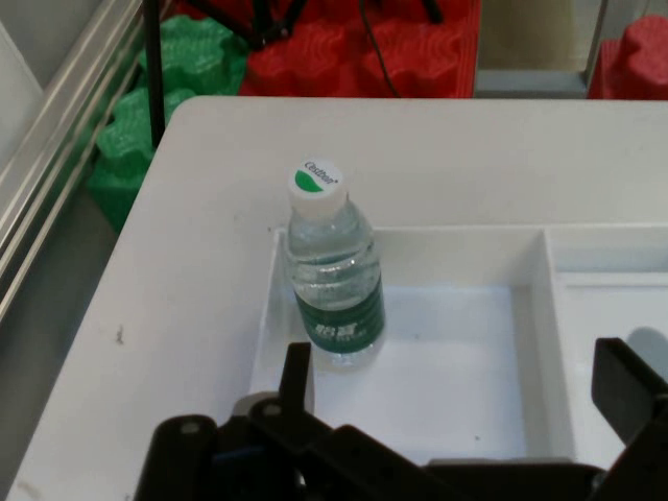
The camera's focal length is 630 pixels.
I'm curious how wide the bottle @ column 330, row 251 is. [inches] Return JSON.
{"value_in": 2.2}
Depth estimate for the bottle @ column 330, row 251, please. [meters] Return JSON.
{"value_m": 0.369}
